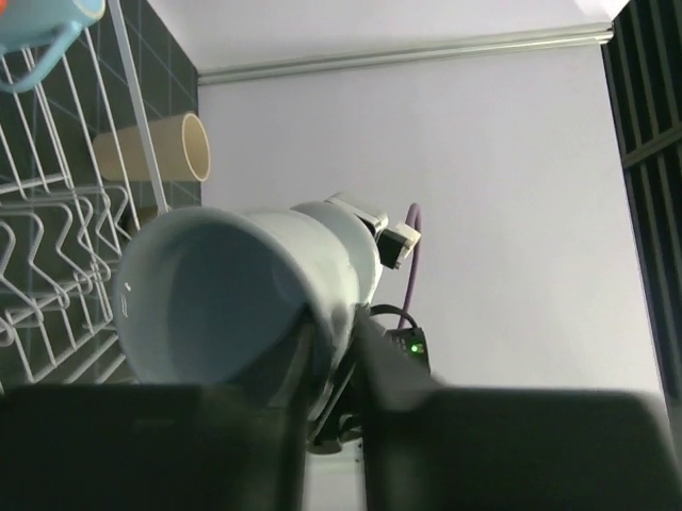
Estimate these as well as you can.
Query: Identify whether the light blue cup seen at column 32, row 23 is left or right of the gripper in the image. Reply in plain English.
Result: To center on the light blue cup seen at column 32, row 23, the arm must translate left.
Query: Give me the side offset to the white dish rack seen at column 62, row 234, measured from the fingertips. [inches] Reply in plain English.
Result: The side offset from the fingertips to the white dish rack seen at column 62, row 234 works out to 11.7 inches left.
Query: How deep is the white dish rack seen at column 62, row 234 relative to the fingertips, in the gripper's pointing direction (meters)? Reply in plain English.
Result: The forward offset of the white dish rack seen at column 62, row 234 from the gripper's fingertips along the tool axis is 0.228 meters.
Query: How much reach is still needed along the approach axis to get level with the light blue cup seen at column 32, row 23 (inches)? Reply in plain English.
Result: Along where the gripper points, the separation between its tips and the light blue cup seen at column 32, row 23 is 10.5 inches.
